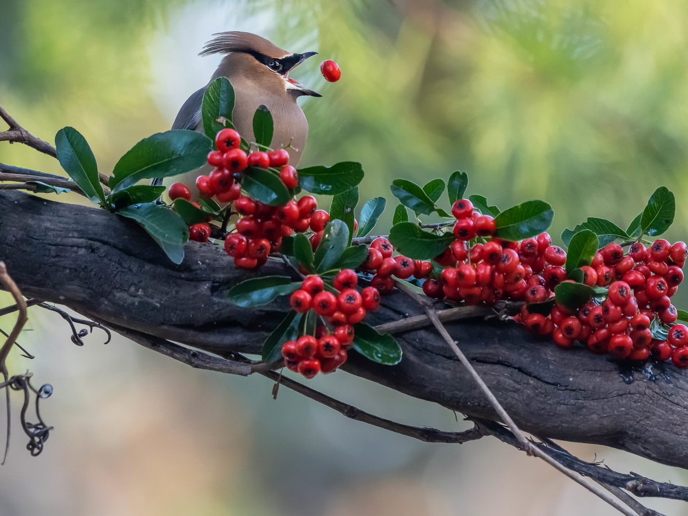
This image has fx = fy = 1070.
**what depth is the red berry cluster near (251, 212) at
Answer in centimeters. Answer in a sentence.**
From where the picture was taken, the red berry cluster near (251, 212) is about 42.0 centimeters away.

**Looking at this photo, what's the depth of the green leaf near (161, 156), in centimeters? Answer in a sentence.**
Looking through the camera, the green leaf near (161, 156) is about 42.0 centimeters away.

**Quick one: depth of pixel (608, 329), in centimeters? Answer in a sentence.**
From where the picture was taken, pixel (608, 329) is about 43.7 centimeters away.

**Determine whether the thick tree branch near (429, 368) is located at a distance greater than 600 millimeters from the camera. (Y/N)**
N

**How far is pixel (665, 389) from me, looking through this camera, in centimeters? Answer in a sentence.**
Along the camera's viewing axis, pixel (665, 389) is 44.4 centimeters out.

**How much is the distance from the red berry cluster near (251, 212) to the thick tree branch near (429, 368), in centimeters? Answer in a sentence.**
The red berry cluster near (251, 212) and the thick tree branch near (429, 368) are 9.4 centimeters apart.

